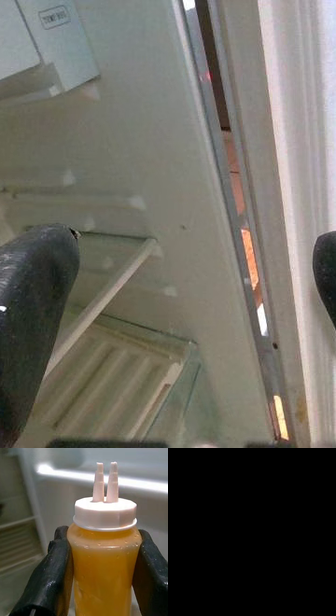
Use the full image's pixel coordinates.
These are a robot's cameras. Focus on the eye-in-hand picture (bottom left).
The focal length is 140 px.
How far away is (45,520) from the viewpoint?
10.70 inches

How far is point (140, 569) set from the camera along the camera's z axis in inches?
2.65

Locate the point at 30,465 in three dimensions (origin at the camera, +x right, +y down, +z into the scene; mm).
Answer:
(-78, -96, 207)

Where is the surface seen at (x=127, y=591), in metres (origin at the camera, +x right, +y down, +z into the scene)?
(0.024, 0.033, 0.077)

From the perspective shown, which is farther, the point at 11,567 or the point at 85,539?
the point at 11,567

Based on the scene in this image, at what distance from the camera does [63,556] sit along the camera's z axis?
0.06 metres

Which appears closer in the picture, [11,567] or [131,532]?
[131,532]

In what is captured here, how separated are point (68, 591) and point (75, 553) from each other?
0.02 metres

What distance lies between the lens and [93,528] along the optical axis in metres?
0.07

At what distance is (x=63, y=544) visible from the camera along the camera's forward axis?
7.0 cm

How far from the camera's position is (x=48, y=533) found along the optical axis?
0.29 meters

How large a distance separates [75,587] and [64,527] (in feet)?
0.12

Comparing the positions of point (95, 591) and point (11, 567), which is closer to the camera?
point (95, 591)

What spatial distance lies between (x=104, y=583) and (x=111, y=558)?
0.01 m

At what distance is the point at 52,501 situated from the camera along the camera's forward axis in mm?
260

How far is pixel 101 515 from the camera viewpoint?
0.06 meters

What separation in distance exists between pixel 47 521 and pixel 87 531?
21.9 cm
